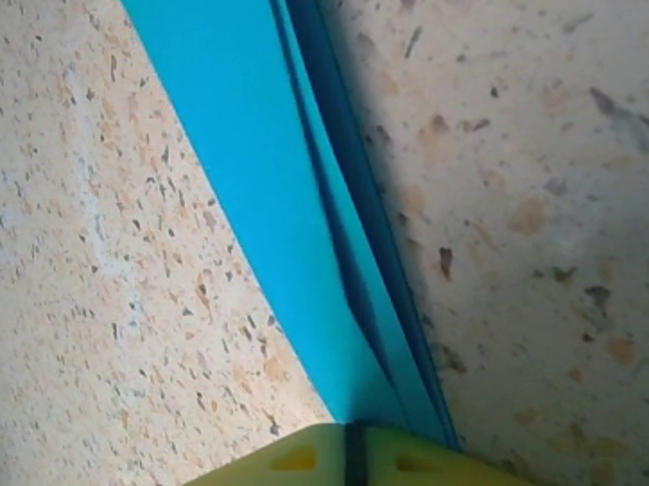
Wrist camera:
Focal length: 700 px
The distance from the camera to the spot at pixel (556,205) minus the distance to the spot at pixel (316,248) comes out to -0.027 meters.
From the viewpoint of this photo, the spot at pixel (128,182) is 0.134 meters away.
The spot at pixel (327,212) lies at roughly 0.086 meters from the camera.
